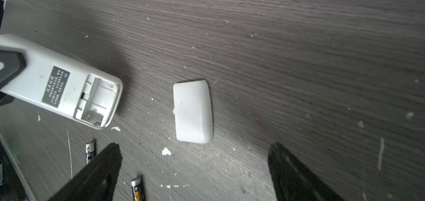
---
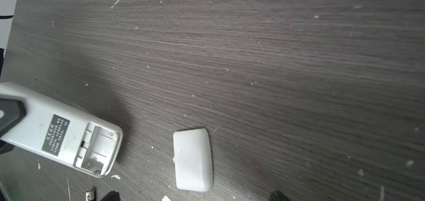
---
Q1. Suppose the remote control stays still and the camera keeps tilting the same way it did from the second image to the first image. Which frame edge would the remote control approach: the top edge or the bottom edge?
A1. The top edge

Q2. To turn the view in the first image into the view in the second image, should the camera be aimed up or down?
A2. Up

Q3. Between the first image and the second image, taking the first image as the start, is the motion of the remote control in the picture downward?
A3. Yes

